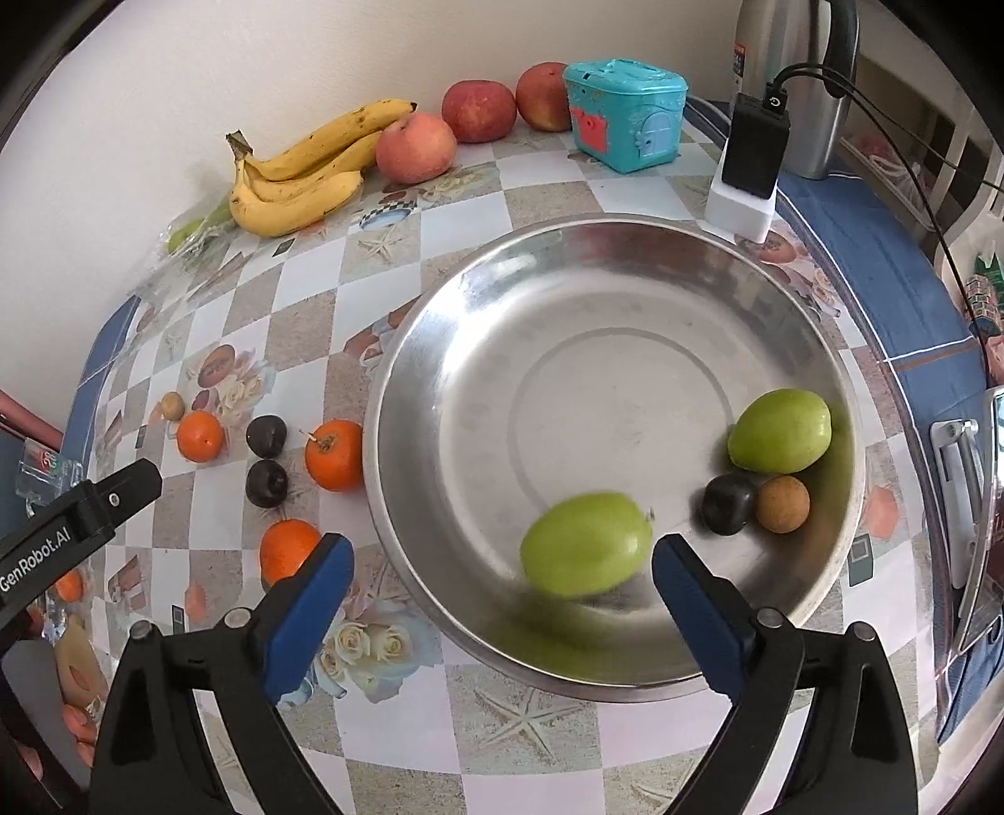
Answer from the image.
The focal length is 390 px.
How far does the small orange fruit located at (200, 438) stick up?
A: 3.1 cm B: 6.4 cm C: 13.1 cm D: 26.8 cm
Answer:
A
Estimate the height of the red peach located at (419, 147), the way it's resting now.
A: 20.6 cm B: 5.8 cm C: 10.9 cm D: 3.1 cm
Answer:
B
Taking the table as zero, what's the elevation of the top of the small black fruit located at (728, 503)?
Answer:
2.1 cm.
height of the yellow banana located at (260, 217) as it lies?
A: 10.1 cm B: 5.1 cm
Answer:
B
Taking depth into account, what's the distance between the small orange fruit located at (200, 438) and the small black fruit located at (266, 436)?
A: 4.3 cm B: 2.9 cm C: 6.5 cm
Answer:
C
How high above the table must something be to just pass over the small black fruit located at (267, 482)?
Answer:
2.0 cm.
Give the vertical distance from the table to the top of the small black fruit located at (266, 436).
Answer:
1.8 cm.
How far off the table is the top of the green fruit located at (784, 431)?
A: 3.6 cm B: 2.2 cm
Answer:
A
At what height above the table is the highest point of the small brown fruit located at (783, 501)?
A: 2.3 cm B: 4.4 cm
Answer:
A
